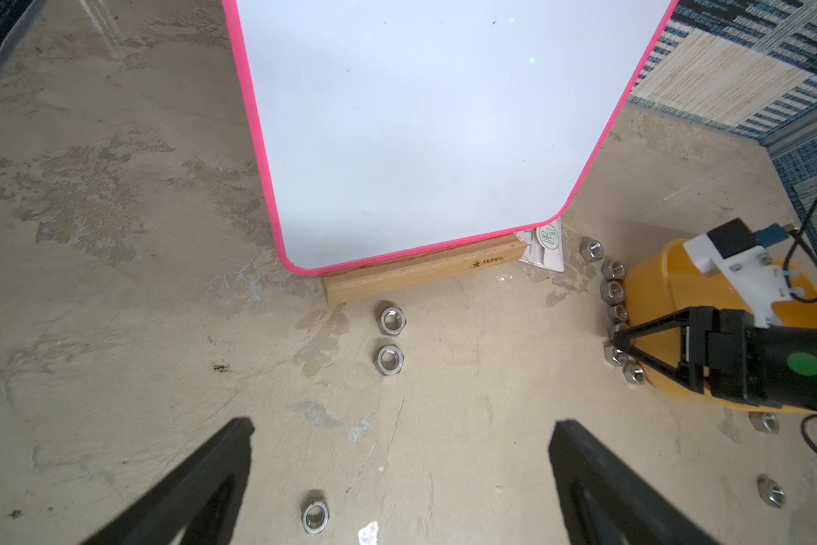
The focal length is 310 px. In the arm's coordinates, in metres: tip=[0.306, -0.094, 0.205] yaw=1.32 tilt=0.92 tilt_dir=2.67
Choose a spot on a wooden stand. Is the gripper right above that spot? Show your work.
Wooden stand: at (424, 275)
Where the gripper would land: (348, 419)
Error right in the image: about 0.049 m
Error up in the image: about 0.102 m
Image right, in the arm's axes = (cos(yaw), sin(yaw)) = (cos(1.32), sin(1.32)) = (0.248, 0.969)
Image up, in the arm's axes = (-sin(yaw), cos(yaw)) = (-0.969, 0.248)
Move = error right * image right + error up * image up = 0.049 * (0.248, 0.969) + 0.102 * (-0.969, 0.248) = (-0.087, 0.073) m
New position = tip + move = (0.306, -0.094) + (-0.087, 0.073) = (0.219, -0.021) m
Distance to move = sqrt((-0.087)^2 + 0.073^2) = 0.114 m
Lined up (within 0.02 m)? 0.114 >= 0.02, so no
